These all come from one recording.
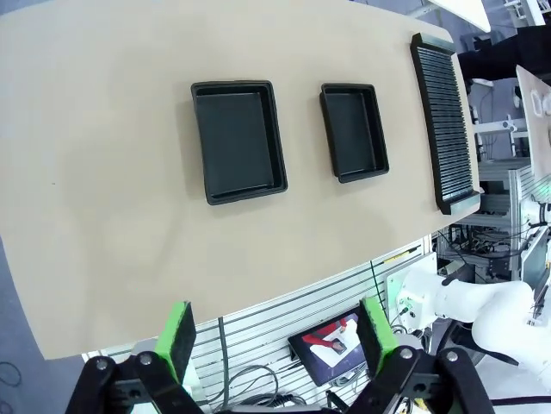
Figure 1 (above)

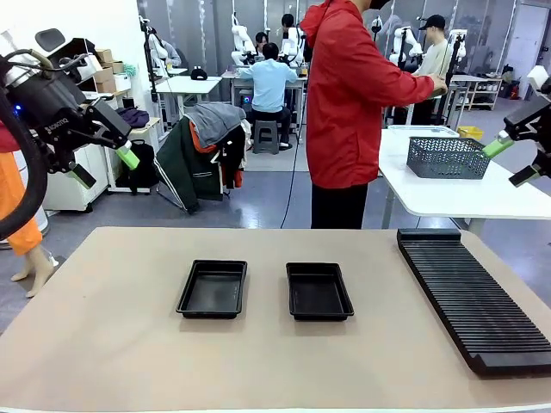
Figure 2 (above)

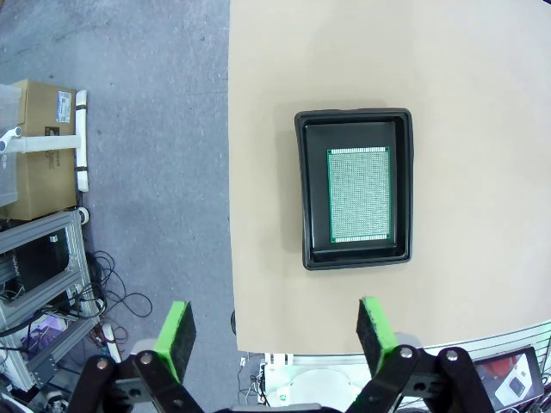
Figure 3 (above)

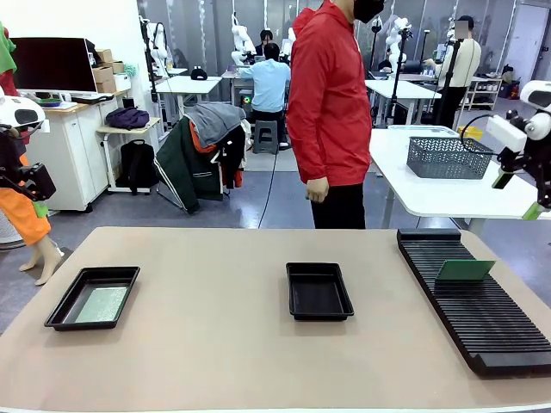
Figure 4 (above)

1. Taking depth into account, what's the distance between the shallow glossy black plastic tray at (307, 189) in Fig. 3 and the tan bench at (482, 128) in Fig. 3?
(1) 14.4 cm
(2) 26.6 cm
2
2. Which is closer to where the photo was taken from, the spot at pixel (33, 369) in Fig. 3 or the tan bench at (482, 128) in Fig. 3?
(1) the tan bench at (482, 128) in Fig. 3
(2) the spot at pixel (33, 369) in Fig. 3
1
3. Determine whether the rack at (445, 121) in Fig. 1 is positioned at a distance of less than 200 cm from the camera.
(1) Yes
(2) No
1
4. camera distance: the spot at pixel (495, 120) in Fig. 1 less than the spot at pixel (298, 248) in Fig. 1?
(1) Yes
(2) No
2
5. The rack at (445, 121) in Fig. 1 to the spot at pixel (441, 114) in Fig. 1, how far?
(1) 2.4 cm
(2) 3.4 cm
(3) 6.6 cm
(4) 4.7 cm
1
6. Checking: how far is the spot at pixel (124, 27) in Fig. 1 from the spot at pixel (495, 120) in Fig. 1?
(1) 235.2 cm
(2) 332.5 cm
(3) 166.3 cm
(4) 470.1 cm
2
